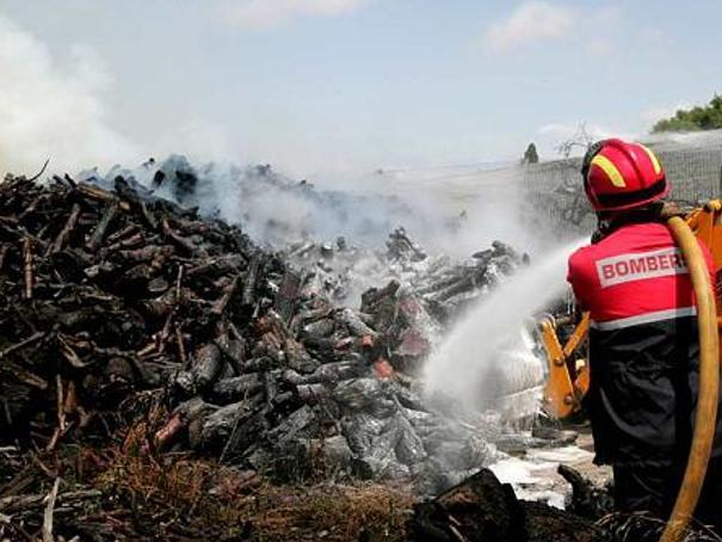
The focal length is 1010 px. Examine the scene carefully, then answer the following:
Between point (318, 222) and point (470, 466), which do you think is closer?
point (470, 466)

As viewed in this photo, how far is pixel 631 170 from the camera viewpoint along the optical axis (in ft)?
12.1

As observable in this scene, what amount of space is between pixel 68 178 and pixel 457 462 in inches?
248

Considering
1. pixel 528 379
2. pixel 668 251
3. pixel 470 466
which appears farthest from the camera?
pixel 528 379

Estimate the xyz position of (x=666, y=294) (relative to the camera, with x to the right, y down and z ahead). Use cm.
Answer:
(111, 8, 363)

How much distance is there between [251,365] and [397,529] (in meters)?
3.74

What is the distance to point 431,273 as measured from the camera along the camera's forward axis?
13.6 m

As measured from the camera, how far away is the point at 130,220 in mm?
11233

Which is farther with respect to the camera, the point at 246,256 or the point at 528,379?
the point at 246,256

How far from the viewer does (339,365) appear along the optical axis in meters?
8.96

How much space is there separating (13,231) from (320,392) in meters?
3.63

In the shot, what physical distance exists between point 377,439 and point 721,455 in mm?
4381

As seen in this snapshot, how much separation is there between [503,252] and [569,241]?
4572 millimetres

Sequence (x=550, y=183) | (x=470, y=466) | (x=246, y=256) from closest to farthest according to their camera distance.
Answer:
(x=470, y=466)
(x=246, y=256)
(x=550, y=183)

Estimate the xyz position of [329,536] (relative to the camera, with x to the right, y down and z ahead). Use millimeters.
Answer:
(-169, 1449, 5528)

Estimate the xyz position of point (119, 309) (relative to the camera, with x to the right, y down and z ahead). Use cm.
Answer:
(-212, 34, 900)

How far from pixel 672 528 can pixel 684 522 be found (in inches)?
1.8

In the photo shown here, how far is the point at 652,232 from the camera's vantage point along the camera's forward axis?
3.69m

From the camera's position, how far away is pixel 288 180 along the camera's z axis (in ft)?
55.2

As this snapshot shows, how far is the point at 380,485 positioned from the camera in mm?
7152

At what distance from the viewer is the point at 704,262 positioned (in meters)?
3.56

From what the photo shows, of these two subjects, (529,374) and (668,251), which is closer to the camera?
(668,251)

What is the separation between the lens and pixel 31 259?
916cm
